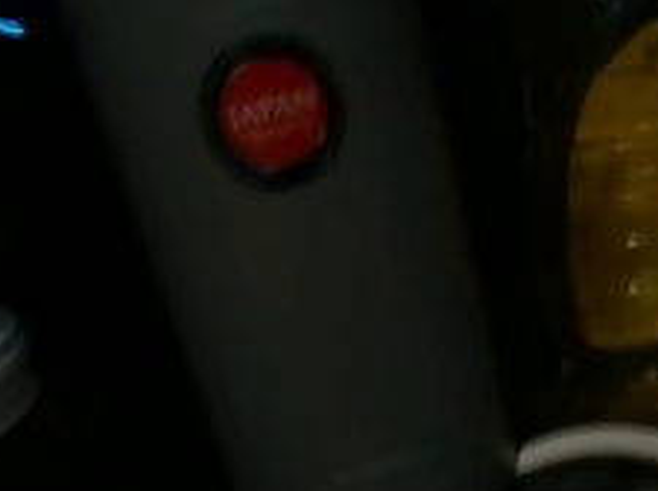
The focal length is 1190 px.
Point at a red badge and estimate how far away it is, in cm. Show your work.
Position in the image: (276, 173)
Edges: (273, 48), (273, 179)
Apparent size = 179 - 48 = 131 px
Actual size ≈ 4.2 cm
Depth = focal length * actual size / apparent size = 1190 * 4.2 / 131 = 38.2 cm
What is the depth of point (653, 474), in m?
0.490
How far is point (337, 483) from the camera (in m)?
0.430
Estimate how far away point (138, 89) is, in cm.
39.1
